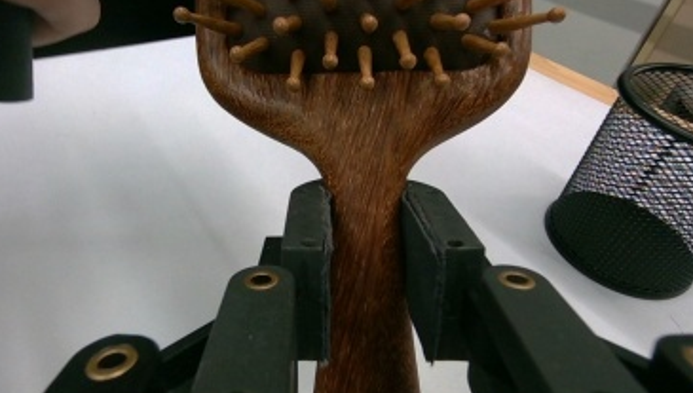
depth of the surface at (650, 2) 46.1 in
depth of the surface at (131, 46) 15.6 in
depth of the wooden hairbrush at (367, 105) 3.3 in
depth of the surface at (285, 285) 2.6 in
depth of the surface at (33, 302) 7.4 in
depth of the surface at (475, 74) 3.5 in
